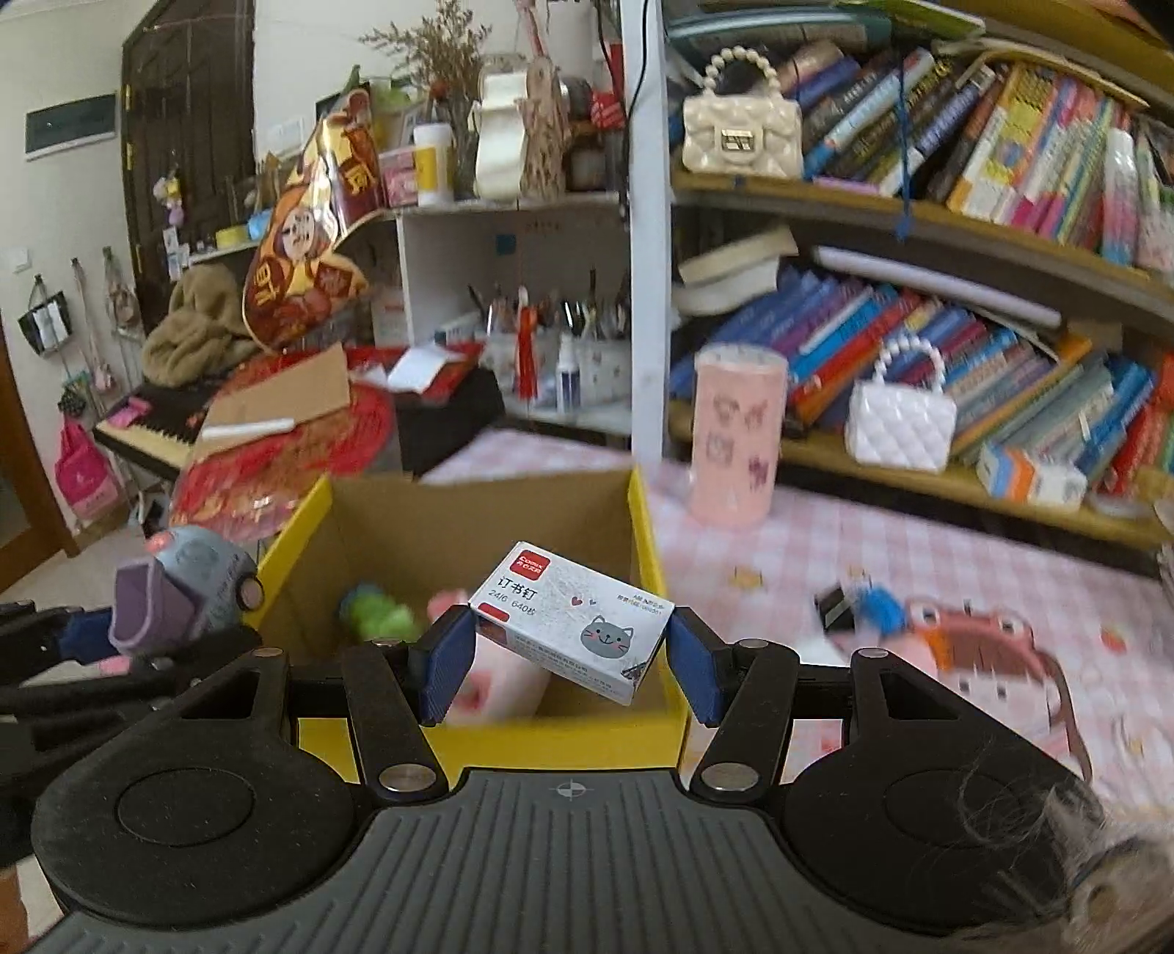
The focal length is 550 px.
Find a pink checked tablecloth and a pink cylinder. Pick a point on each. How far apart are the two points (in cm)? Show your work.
Pink checked tablecloth: at (771, 543), depth ≈ 49.0 cm
Pink cylinder: at (737, 434), depth ≈ 46.7 cm
Gap across the image ≈ 10.8 cm
Depth gap = 49.0 - 46.7 = 2.3 cm
Total distance = √(gap across the image² + depth gap²) = √(10.8² + 2.3²) = 11.0 cm
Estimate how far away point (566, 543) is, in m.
0.407
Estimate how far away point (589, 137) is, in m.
0.594
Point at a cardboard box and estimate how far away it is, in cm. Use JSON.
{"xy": [650, 543], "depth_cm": 30.5}
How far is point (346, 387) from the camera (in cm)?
71.4
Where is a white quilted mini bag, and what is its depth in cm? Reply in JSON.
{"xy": [899, 425], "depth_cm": 50.6}
